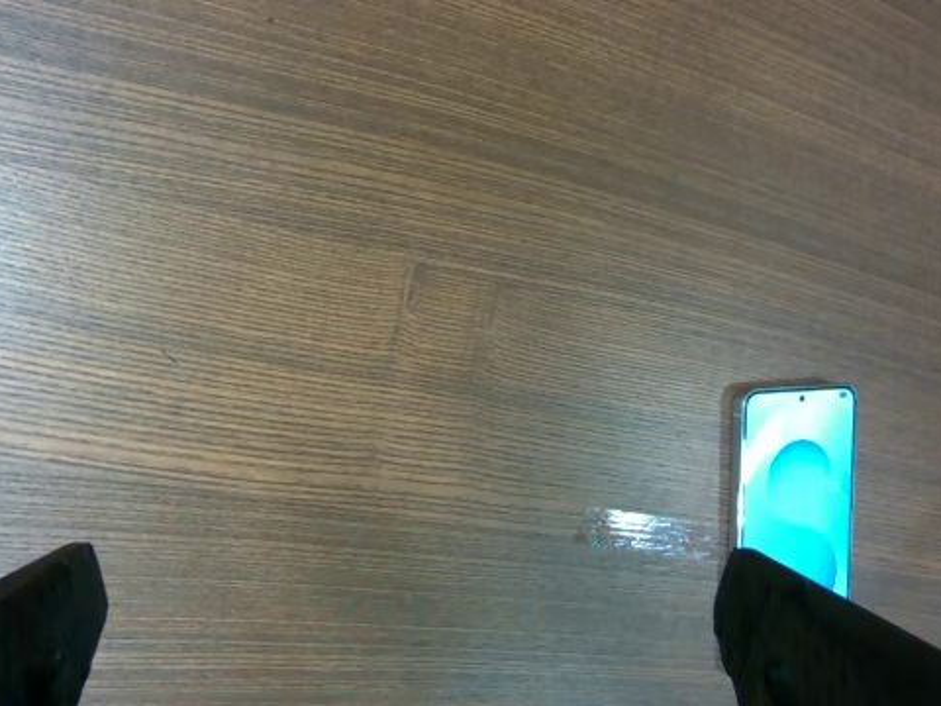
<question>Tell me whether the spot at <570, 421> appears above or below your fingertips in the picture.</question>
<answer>above</answer>
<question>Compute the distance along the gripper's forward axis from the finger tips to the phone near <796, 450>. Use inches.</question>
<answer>7.3</answer>
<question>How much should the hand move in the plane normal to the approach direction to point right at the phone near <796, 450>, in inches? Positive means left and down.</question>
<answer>(-7.3, 4.1)</answer>
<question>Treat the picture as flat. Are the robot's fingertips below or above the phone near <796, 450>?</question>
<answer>below</answer>
